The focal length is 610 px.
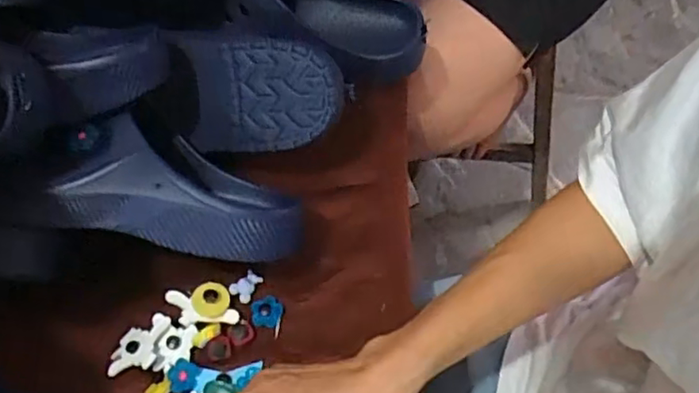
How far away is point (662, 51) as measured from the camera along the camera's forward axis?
1.570 m

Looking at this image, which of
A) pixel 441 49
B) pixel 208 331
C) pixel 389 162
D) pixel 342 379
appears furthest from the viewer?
pixel 441 49

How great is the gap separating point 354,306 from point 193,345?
13.0cm

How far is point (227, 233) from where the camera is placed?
43.5 centimetres

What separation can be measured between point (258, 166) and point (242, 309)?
0.140 m

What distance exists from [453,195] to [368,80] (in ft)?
2.550

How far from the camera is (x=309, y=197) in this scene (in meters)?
0.542

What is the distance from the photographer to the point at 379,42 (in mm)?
588

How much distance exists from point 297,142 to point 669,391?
0.304 metres

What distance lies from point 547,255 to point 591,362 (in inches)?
5.70

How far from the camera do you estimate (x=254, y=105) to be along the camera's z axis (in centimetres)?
49.8

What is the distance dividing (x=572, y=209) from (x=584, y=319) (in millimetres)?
154

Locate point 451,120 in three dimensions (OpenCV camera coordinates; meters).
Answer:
(0.119, -0.089, 0.724)

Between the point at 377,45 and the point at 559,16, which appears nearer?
the point at 377,45

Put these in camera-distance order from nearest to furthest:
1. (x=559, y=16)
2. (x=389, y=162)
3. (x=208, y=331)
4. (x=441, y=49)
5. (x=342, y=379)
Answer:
(x=342, y=379) < (x=208, y=331) < (x=389, y=162) < (x=441, y=49) < (x=559, y=16)

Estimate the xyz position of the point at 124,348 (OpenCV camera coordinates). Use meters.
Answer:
(-0.176, 0.119, 0.469)

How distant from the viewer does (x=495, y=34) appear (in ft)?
2.332

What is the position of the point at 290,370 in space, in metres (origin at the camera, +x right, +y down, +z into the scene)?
(-0.037, 0.110, 0.388)

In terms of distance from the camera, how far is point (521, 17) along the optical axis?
0.773m

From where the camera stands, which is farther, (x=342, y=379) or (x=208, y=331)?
(x=208, y=331)

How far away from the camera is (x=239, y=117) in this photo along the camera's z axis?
1.650 ft

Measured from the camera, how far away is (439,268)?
1280 millimetres

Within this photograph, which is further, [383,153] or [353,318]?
[383,153]
